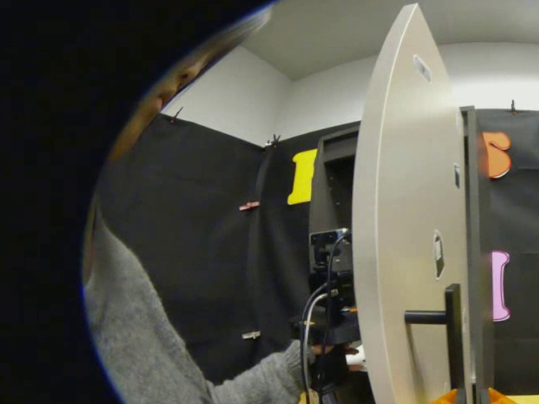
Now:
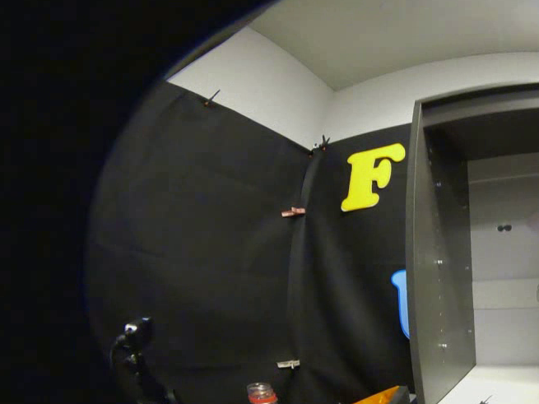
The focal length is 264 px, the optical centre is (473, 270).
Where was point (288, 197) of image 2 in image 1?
[244, 193]
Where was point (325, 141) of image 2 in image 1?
[276, 139]
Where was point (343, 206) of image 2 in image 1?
[289, 200]
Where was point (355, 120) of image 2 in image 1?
[302, 117]
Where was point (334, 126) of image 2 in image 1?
[286, 121]
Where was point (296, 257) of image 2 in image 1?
[253, 244]
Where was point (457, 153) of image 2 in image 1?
hidden
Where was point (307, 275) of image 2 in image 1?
[262, 259]
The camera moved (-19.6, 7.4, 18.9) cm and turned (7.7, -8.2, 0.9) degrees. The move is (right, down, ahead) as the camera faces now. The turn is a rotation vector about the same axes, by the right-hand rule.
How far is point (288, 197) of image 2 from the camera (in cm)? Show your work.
Same point in image 1: (244, 193)
Lens distortion: too large to triangulate
Depth by eye ≈ 90.1 cm
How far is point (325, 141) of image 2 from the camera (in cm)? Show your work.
Same point in image 1: (276, 139)
Lens distortion: too large to triangulate
Depth by eye ≈ 102.6 cm
